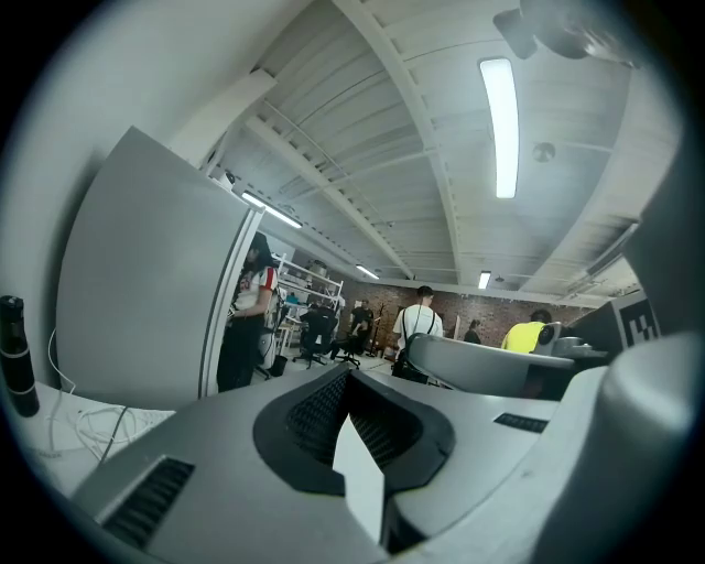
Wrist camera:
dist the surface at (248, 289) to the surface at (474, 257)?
I get 3959 millimetres.
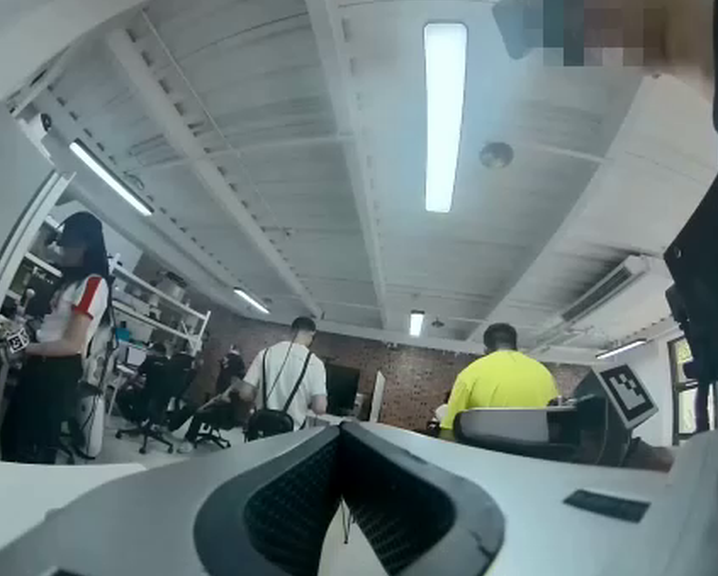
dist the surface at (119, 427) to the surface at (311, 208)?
I get 3380 millimetres.
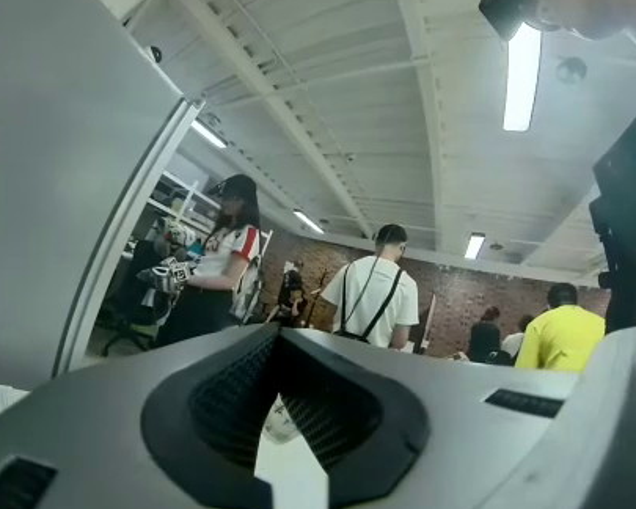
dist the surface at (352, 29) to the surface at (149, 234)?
I get 2298 millimetres.
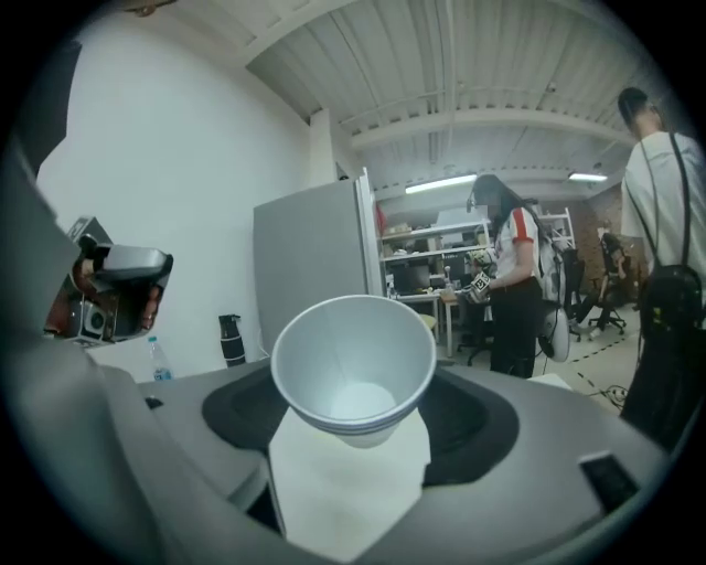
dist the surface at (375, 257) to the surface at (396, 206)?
I get 3427 millimetres.
